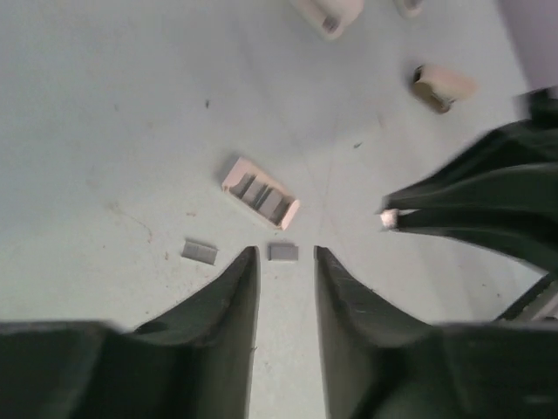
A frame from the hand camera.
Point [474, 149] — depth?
~21.0 centimetres

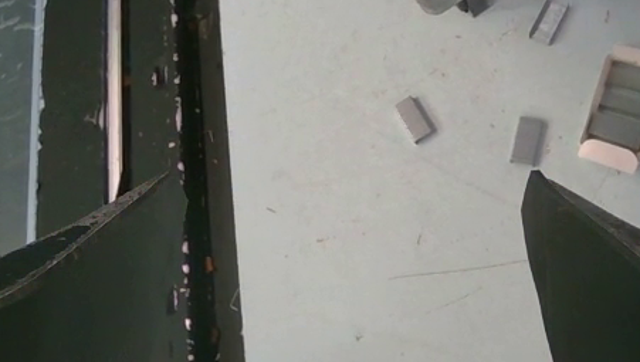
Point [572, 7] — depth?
~33.6 centimetres

